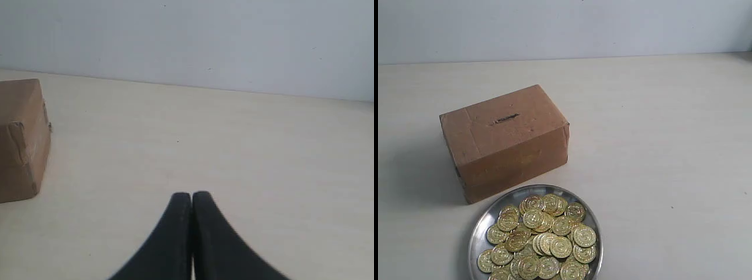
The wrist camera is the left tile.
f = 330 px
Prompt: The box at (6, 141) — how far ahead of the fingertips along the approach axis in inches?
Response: ~9.1 in.

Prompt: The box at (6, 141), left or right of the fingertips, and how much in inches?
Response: Left 7.6 in.

